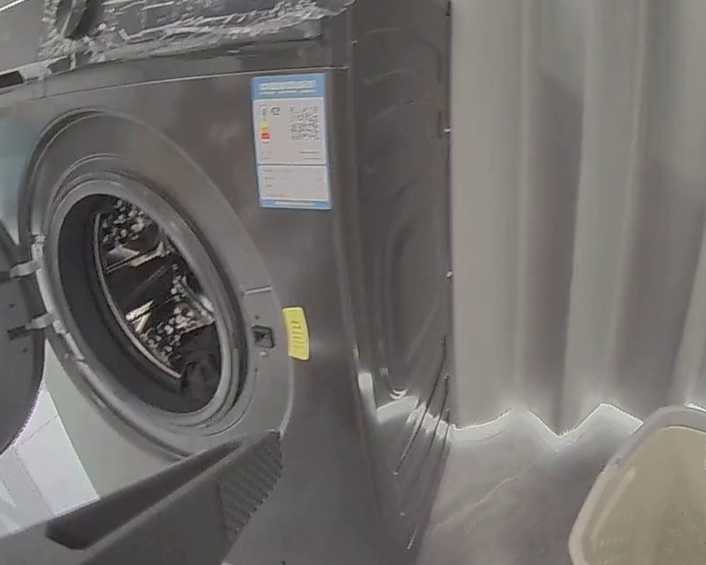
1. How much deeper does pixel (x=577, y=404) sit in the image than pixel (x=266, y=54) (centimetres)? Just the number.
51.1
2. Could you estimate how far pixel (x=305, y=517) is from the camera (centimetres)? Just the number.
57.5
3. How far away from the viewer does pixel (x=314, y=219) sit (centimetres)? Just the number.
39.1
